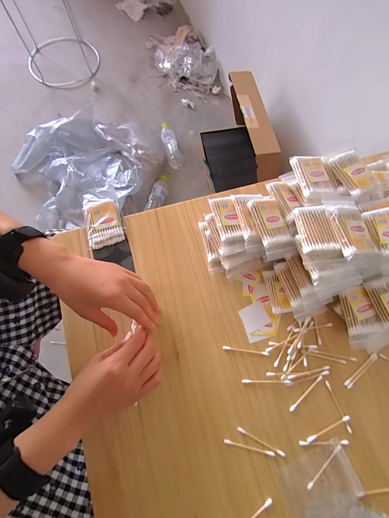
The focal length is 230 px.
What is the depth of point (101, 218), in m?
0.407
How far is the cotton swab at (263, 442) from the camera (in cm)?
33.0
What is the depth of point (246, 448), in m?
0.327
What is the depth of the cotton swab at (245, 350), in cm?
36.4
